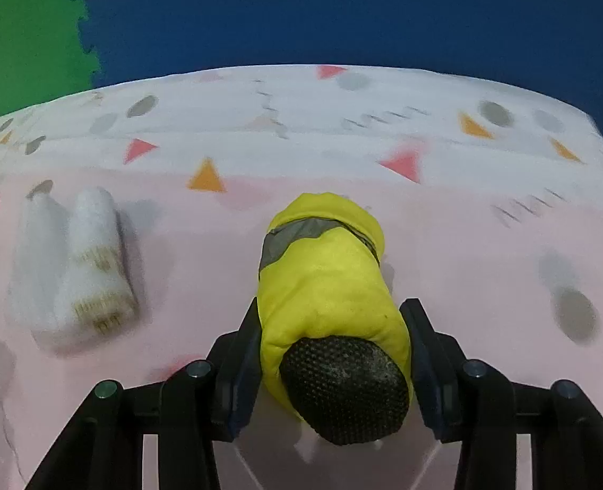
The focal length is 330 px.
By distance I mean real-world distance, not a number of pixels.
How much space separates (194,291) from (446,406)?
0.377 ft

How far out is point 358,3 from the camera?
0.736ft

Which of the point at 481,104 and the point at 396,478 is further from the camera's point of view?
the point at 481,104

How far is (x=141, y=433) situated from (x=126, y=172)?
18.2 cm

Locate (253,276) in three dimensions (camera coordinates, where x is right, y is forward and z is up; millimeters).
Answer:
(-22, 147, -14)

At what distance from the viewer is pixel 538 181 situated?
0.573 ft

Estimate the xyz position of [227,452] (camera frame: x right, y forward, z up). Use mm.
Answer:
(-29, 101, -76)

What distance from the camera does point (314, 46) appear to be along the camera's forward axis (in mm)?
260

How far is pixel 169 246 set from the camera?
0.527 feet

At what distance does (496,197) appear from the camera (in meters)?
0.168

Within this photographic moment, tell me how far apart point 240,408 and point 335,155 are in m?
0.158

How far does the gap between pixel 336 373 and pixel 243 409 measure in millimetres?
27

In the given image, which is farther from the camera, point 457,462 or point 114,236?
point 114,236

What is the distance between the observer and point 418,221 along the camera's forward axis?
161mm

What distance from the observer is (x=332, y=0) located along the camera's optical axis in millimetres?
225

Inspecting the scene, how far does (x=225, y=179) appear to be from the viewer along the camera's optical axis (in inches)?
7.42

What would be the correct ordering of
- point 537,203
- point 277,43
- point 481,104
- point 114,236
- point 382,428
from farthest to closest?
1. point 277,43
2. point 481,104
3. point 537,203
4. point 114,236
5. point 382,428

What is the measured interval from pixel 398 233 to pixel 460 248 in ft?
0.107

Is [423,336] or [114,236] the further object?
[114,236]

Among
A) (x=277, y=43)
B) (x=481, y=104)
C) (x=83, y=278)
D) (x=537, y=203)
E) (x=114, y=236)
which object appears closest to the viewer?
(x=83, y=278)

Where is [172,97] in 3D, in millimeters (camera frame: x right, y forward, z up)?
(-118, 255, 127)

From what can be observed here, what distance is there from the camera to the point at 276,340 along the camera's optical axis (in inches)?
3.59

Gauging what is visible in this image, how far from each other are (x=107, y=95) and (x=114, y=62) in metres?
0.050
